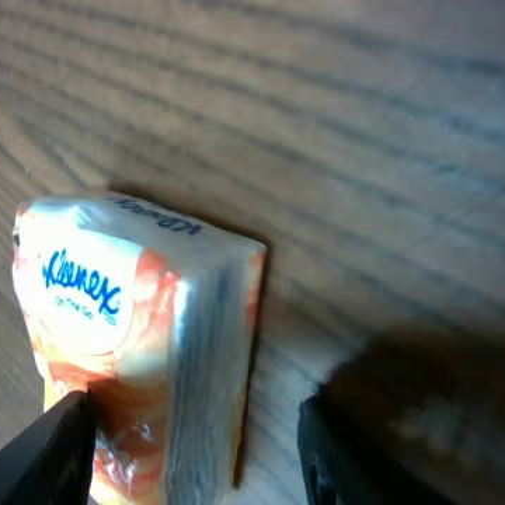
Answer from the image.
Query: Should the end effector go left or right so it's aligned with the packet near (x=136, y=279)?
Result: left
